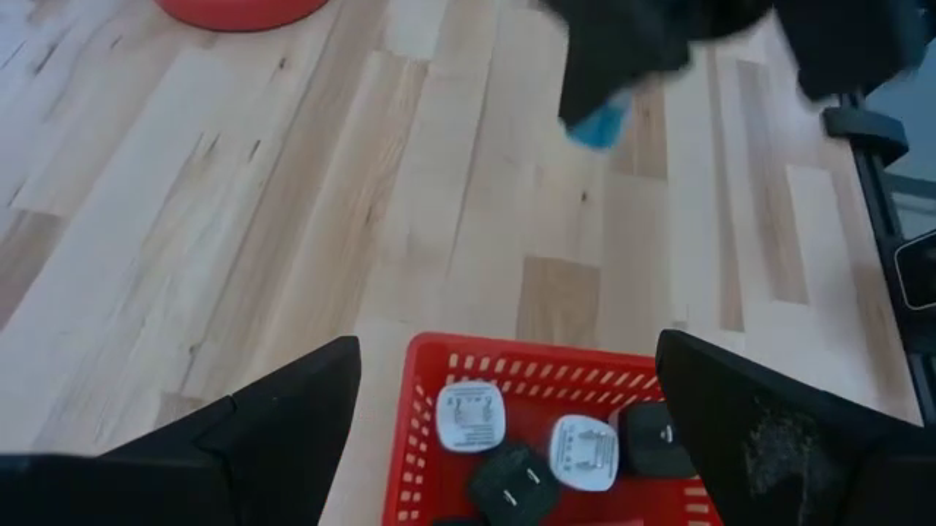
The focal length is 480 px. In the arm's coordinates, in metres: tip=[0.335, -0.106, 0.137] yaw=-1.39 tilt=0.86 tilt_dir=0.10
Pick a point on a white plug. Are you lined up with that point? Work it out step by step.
White plug: at (470, 403)
Spot straight below the gripper: (474, 433)
Error right in the image ≈ -0.002 m
Error up in the image ≈ 0.012 m
Image right, in the arm's axes = (cos(yaw), sin(yaw)) = (cos(-1.39), sin(-1.39)) = (0.180, -0.984)
Image up, in the arm's axes = (-sin(yaw), cos(yaw)) = (0.984, 0.180)
Move = error right · image right + error up · image up = -0.002 · (0.180, -0.984) + 0.012 · (0.984, 0.180) = (0.011, 0.004) m
New position = tip + move = (0.335, -0.106) + (0.011, 0.004) = (0.346, -0.102) m
Distance to move = √(0.011² + 0.004²) = 0.012 m
Lined up (within 0.02 m)? 0.012 < 0.02, so yes
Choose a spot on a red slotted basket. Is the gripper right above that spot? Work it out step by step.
Red slotted basket: at (557, 380)
Spot straight below the gripper: (474, 433)
Error right in the image ≈ 0.039 m
Error up in the image ≈ 0.024 m
Image right, in the arm's axes = (cos(yaw), sin(yaw)) = (cos(-1.39), sin(-1.39)) = (0.180, -0.984)
Image up, in the arm's axes = (-sin(yaw), cos(yaw)) = (0.984, 0.180)
Move = error right · image right + error up · image up = 0.039 · (0.180, -0.984) + 0.024 · (0.984, 0.180) = (0.031, -0.034) m
New position = tip + move = (0.335, -0.106) + (0.031, -0.034) = (0.366, -0.140) m
Distance to move = √(0.031² + (-0.034)²) = 0.046 m
Lined up (within 0.02 m)? 0.046 ≥ 0.02, so no
